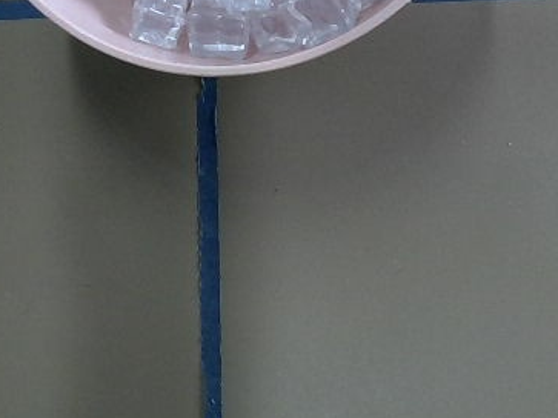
What is the depth value of the surface at (397, 246)?
13.8 inches

How far is the surface at (363, 189) from where the picture was taken?
13.8 inches

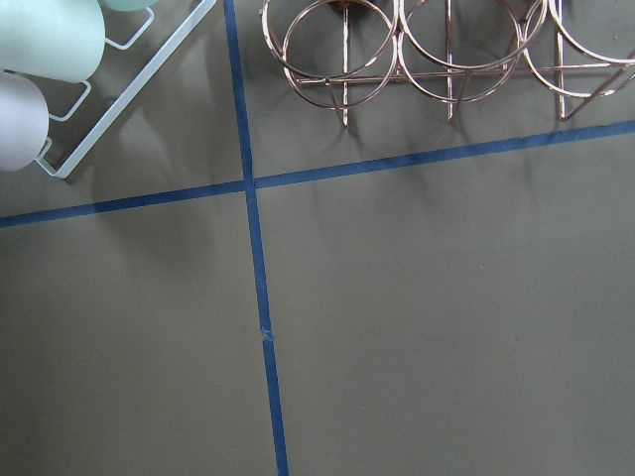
What is the depth value of the surface at (441, 365)?
15.1 inches

How far is the surface at (40, 200) from where the picture was taken?
17.6 inches

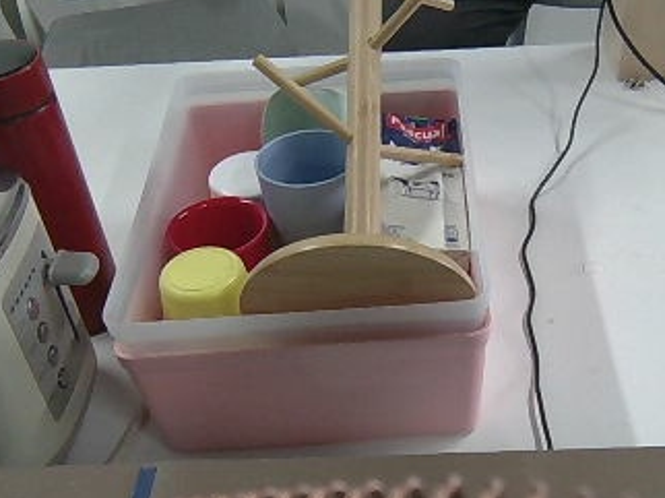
What is the depth value of the surface at (52, 428)?
25.5 inches

How far is the surface at (591, 474) from where the picture was taken?
19.4 inches

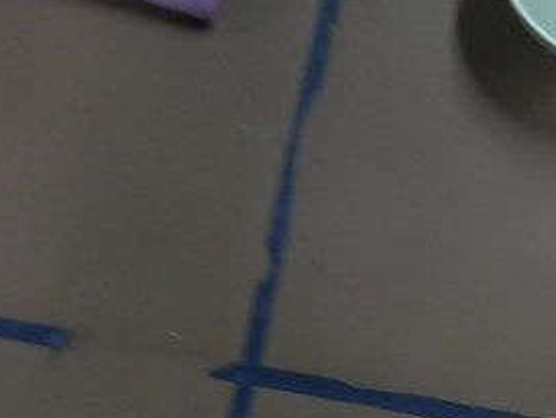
What is the depth value of the surface at (365, 186)?
17.8 inches

How far is the surface at (347, 376) from where the picture was taken?
17.4 inches

